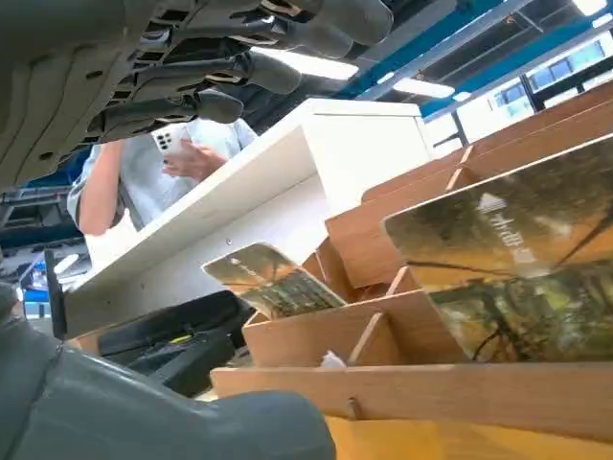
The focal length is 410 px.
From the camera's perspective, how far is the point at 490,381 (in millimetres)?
96

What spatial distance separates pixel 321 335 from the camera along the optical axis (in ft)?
0.57

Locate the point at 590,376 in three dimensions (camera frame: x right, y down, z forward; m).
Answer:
(0.055, 0.028, 0.080)

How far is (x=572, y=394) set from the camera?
83mm

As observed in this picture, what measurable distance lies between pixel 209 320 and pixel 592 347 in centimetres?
73.2

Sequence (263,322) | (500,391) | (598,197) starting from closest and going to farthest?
(598,197), (500,391), (263,322)

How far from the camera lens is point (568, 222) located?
7.4 centimetres

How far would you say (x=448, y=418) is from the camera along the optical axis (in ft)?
0.35

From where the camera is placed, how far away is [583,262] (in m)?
0.08

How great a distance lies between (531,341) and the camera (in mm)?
94

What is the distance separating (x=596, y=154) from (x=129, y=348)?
89.6 centimetres

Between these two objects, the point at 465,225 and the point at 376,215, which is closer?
the point at 465,225

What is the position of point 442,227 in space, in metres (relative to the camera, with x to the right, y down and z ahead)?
(0.029, 0.000, 0.090)

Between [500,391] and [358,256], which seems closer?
[500,391]

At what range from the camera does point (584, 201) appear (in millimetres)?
70

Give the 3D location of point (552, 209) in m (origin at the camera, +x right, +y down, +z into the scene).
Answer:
(0.044, -0.004, 0.074)

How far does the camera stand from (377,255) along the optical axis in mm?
259

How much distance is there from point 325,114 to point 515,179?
0.35m

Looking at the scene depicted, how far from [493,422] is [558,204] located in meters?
0.06

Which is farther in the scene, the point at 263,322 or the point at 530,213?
the point at 263,322

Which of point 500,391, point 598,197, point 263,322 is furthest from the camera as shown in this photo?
point 263,322
